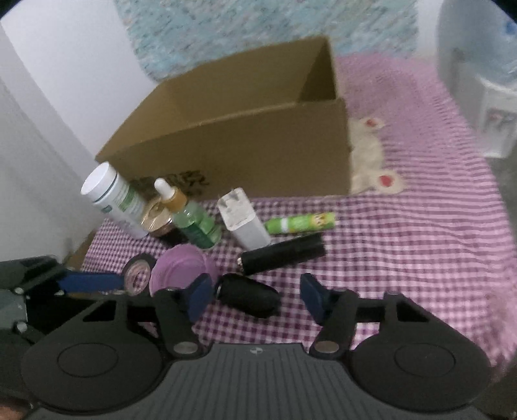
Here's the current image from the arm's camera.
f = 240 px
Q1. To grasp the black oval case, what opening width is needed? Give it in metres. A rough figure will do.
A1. 0.03 meters.

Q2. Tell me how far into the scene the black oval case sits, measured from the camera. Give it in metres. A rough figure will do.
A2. 0.19 meters.

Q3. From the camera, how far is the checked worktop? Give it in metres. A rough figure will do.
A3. 0.18 meters.

